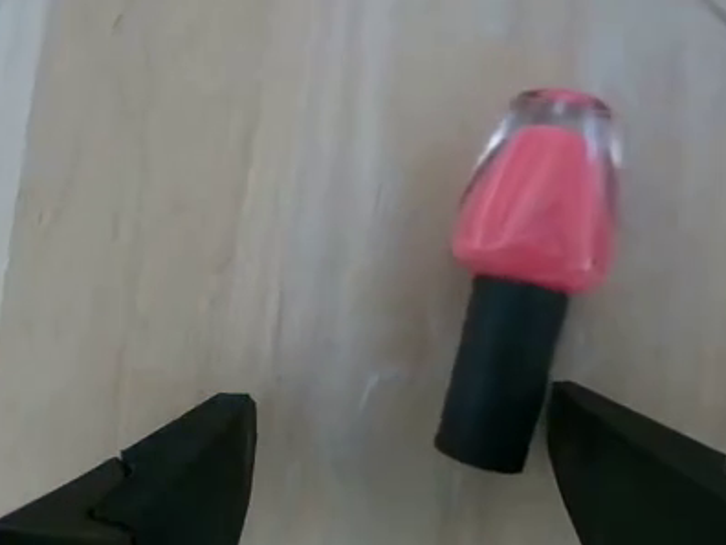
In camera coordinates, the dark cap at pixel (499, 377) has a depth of 0.096 m.
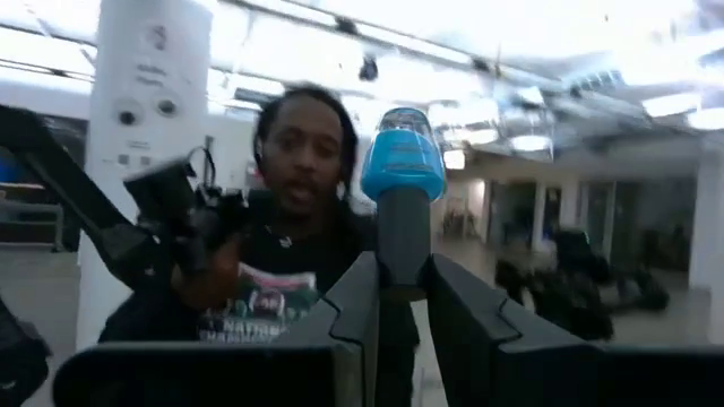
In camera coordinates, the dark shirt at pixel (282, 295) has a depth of 0.517 m.
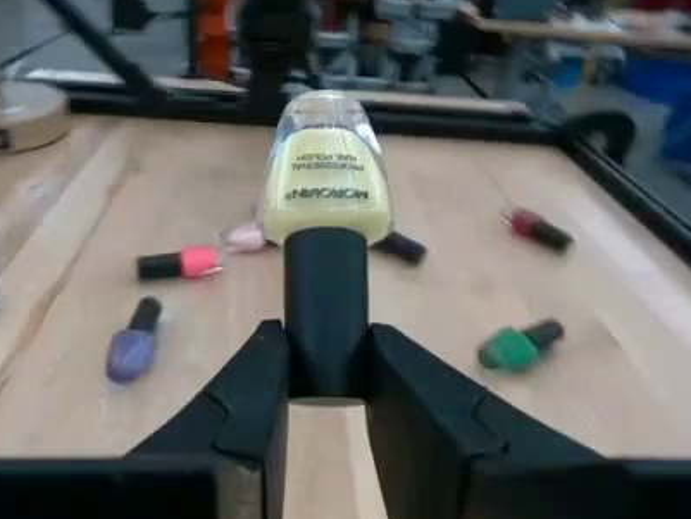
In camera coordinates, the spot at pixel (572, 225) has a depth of 0.544 m.
